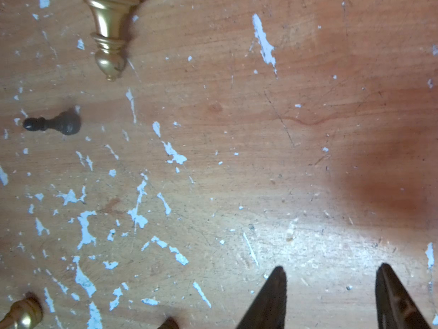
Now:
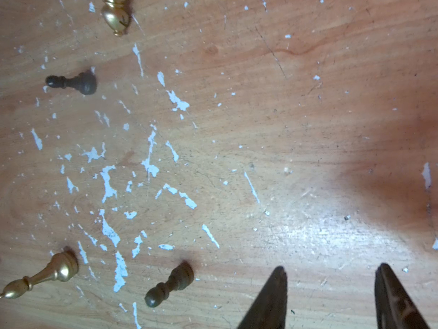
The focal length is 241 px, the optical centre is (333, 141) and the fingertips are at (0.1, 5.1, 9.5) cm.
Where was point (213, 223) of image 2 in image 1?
[205, 281]
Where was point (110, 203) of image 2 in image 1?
[87, 250]
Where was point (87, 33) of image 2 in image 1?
[74, 70]
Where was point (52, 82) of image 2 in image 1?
[31, 125]
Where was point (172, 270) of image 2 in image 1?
[157, 328]
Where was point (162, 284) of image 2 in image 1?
out of view
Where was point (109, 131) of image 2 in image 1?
[91, 175]
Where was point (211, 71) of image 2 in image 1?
[214, 128]
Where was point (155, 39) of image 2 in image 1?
[153, 88]
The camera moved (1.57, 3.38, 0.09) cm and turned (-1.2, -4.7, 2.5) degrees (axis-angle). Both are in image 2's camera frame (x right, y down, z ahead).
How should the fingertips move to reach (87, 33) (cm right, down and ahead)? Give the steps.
In image 1: (74, 70)
Lens distortion: small
Without the rotation = (74, 70) rotated by (1.2, 4.7, -2.5) degrees = (109, 80)
Parallax in y = 80 − 33 = 47 px
Pixels from centre = 80 − 141 = -61 px
Depth = (focal length × move down − pixels from centre × move ahead) / parallax = (241 × 3.38 − (-61) × 0.09) / 47 = (814.58 − (-5.49)) / 47 = 820.07 / 47 = 17.4 cm
Right of the camera ≈ -17.8 cm
Down from the camera ≈ -7.3 cm
From the fingertips = (right, down, depth) − fingertips = (-17.8, -7.3, 17.4) − (0.1, 5.1, 9.5) = (-17.9, -12.4, 7.9) cm
If I closed now, would that point be between the fingertips? no
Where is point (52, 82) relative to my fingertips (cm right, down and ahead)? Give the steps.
In image 1: (31, 125)
Lens distortion: small
Without the rotation = (31, 125) rotated by (1.2, 4.7, -2.5) degrees = (76, 133)
Parallax in y = 133 − 82 = 51 px
Pixels from centre = 133 − 141 = -8 px
Depth = (focal length × move down − pixels from centre × move ahead) / parallax = (241 × 3.38 − (-8) × 0.09) / 51 = (814.58 − (-0.72)) / 51 = 815.3 / 51 = 16.0 cm
Right of the camera ≈ -18.7 cm
Down from the camera ≈ -3.7 cm
From the fingertips = (right, down, depth) − fingertips = (-18.7, -3.7, 16.0) − (0.1, 5.1, 9.5) = (-18.8, -8.8, 6.5) cm
If I closed now, would that point be between the fingertips? no
